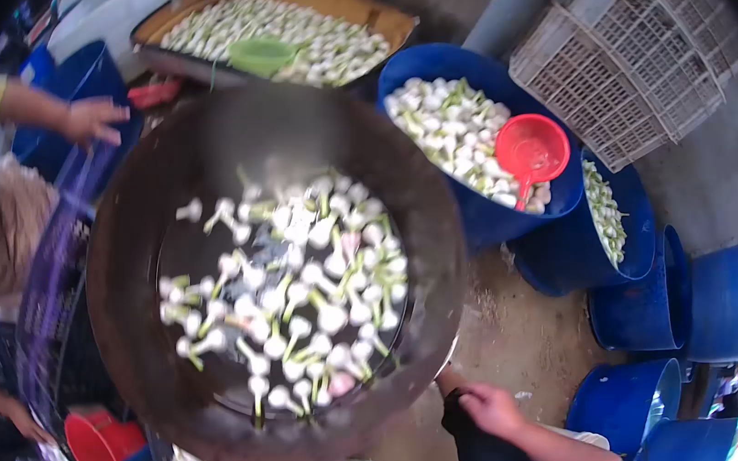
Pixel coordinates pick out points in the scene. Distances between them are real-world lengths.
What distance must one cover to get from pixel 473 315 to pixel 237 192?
0.869 metres

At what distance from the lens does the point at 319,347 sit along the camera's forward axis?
0.523 metres

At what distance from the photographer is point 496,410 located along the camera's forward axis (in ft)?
1.070

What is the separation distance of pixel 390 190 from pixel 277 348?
1.327ft

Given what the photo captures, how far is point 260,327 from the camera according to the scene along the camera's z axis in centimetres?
50.2

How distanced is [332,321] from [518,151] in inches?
29.35

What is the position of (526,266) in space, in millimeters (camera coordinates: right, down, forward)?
(691, 149, 1087)

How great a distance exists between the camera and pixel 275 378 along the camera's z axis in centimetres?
48.4

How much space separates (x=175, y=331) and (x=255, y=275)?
0.761ft

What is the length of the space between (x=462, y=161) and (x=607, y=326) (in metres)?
1.135

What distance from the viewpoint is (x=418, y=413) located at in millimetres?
809

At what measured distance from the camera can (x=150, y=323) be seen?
42.8 cm

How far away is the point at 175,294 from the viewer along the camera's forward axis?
0.480m

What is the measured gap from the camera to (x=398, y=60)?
65.1cm

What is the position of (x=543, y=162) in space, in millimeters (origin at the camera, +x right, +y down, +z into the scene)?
(544, -222, 743)

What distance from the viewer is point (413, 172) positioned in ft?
1.551

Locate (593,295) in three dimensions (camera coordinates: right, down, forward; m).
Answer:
(1.112, 0.305, 1.037)

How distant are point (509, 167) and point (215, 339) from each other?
0.881 m
